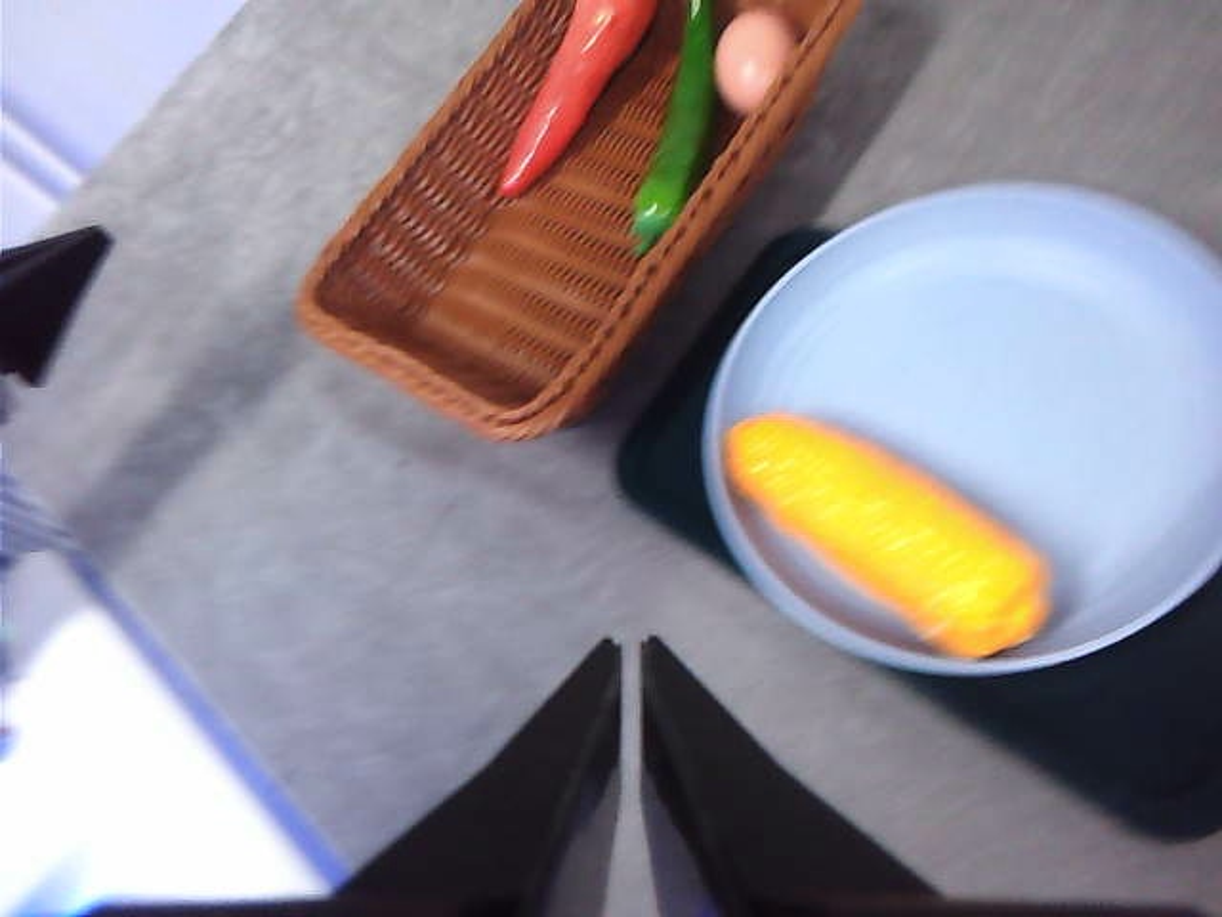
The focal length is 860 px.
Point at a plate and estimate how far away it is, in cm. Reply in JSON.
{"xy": [993, 306], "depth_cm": 36.2}
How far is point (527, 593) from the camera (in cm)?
39.3
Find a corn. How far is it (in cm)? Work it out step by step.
Pixel: (884, 533)
Endpoints: (748, 421), (1034, 635)
Span in pixels = √((1034 − 748)² + (635 − 421)²) = 357 px
Real span ≈ 12.8 cm
Distance from the camera = focal length × real span ÷ span in pixels = 860 × 12.8 ÷ 357 = 30.8 cm
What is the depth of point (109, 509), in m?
0.52
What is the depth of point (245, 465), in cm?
49.5
